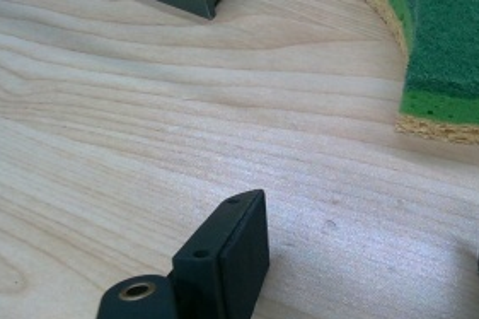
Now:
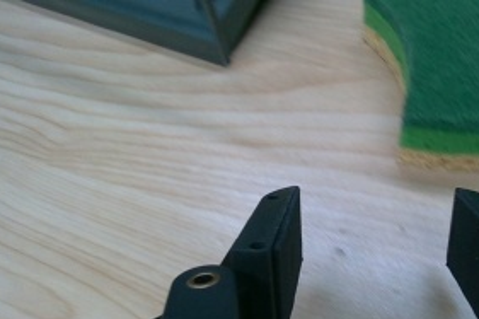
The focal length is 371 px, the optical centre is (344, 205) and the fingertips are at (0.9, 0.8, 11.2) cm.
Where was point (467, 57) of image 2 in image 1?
out of view
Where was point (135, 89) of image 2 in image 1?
[105, 38]
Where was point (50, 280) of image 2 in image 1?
[1, 246]
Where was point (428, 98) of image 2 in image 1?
[436, 57]
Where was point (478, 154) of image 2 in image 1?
out of view
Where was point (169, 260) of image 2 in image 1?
[140, 227]
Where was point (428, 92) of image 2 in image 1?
[436, 52]
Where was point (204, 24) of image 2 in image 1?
out of view
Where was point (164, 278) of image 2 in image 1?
[133, 248]
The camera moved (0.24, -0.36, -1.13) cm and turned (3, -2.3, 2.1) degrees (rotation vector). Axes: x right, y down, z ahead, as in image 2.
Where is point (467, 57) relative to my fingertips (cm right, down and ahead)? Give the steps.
Match in image 1: out of view, so can't triangulate
Depth by eye ~ 12.9 cm
Right of the camera = (x - centre x) * depth / focal length = (467 - 344) * 12.9 / 371 = 4.3 cm
Down from the camera = (y - centre y) * depth / focal length = (57 - 205) * 12.9 / 371 = -5.1 cm
From the fingertips = (right, down, depth) - fingertips = (4.3, -5.1, 12.9) - (0.9, 0.8, 11.2) = (3.4, -5.9, 1.7) cm
Is that point where the fingertips would close? no
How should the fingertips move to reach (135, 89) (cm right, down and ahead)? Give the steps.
Match in image 1: (105, 38)
Lens distortion: small
Corrected for the turn = (105, 38) rotated by (-3, 2.3, -2.1) degrees = (125, 73)
Disparity in y = 73 - 89 = -16 px
Pixels from centre = 73 - 205 = -132 px
Depth = (focal length * move down - pixels from centre * move ahead) / disparity = (371 * (-0.36) - (-132) * (-1.13)) / (-16) = (-133.56 - 149.16) / (-16) = -282.72 / (-16) = 17.7 cm
Right of the camera = (x - centre x) * depth / focal length = (135 - 344) * 17.7 / 371 = -10.0 cm
Down from the camera = (y - centre y) * depth / focal length = (89 - 205) * 17.7 / 371 = -5.5 cm
From the fingertips = (right, down, depth) - fingertips = (-10.0, -5.5, 17.7) - (0.9, 0.8, 11.2) = (-10.9, -6.3, 6.5) cm
Is that point where the fingertips would close? no
